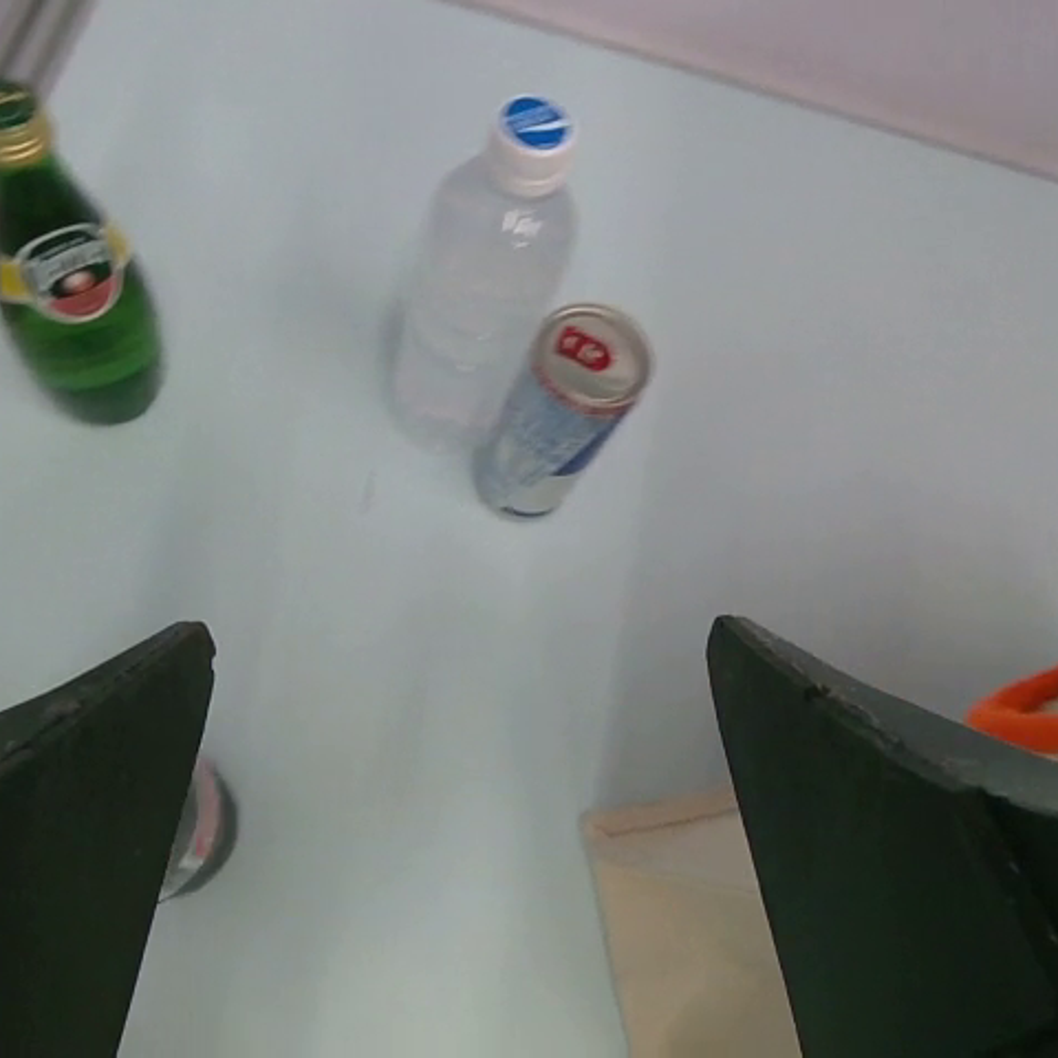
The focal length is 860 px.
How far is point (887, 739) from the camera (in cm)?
9.0
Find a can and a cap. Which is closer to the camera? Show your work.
Can: at (585, 375), depth ≈ 36.4 cm
Cap: at (532, 133), depth ≈ 30.4 cm
Depths: 30.4 < 36.4
Closer: cap
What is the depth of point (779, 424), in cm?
53.5
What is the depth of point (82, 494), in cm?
44.1
